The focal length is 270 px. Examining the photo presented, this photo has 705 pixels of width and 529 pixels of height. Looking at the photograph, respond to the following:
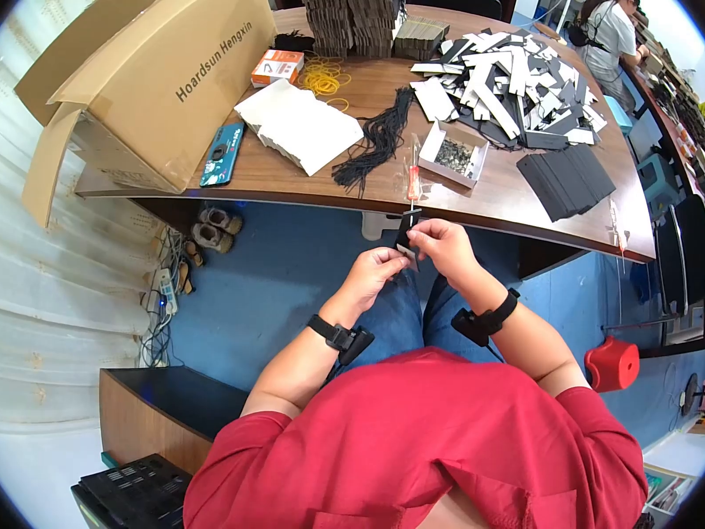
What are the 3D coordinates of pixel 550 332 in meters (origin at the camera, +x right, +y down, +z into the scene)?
(0.282, 0.099, 0.304)

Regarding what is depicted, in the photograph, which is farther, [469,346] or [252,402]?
[469,346]

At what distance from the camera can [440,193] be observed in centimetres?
41.4

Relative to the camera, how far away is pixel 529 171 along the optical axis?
0.408 meters

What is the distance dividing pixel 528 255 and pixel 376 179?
1045 mm

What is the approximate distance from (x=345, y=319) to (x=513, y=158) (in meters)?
0.430

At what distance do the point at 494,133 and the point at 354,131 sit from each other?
275mm

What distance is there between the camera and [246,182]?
1.497ft

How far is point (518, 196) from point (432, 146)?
0.179 metres

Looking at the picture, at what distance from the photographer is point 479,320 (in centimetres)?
36.7

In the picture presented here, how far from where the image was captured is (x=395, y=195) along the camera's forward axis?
1.388 feet

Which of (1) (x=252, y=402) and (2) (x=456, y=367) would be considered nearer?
(2) (x=456, y=367)

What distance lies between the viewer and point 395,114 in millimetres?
458

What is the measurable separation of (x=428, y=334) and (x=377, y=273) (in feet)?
0.942

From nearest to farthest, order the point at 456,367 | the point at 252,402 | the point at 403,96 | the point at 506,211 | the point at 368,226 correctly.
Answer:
the point at 456,367, the point at 252,402, the point at 506,211, the point at 403,96, the point at 368,226

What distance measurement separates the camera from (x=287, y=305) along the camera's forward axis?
1.166 meters

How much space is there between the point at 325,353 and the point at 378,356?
159 millimetres

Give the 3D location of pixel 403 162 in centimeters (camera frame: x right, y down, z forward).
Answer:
(8.8, -17.5, 44.0)

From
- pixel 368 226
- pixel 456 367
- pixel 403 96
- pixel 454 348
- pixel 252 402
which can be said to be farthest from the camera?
pixel 368 226

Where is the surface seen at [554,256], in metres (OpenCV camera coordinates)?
(0.966, -0.031, 1.043)

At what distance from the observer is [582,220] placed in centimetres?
38.0

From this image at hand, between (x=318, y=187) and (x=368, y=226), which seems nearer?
(x=318, y=187)

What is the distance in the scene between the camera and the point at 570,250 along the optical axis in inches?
38.14
